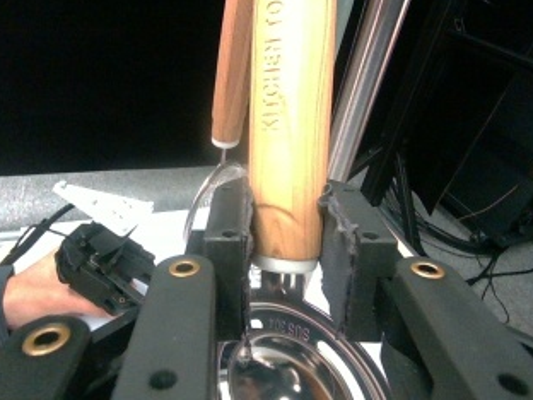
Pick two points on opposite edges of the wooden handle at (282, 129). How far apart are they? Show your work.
True span ~ 2.1 cm
Endpoints: (252, 128), (329, 132)
Span in pixels = sqrt((329 - 252)**2 + (132 - 128)**2) = 77 px
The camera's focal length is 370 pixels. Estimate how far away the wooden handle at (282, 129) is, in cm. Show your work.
Distance from the camera = focal length * true span / span in pixels = 370 * 2.1 / 77 = 10.1 cm
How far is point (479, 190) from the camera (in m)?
1.50
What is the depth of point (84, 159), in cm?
132.7
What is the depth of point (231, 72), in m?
0.19
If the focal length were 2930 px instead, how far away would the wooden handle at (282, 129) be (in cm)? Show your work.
Distance from the camera = focal length * true span / span in pixels = 2930 * 2.1 / 77 = 79.9 cm
